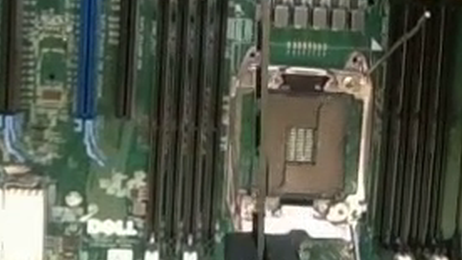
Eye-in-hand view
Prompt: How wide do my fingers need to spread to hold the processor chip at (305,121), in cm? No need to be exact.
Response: 4 cm

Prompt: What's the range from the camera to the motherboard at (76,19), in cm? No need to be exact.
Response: 35 cm

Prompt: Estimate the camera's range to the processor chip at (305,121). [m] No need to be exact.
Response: 0.36 m

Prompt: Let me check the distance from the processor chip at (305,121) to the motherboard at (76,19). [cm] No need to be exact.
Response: 14 cm

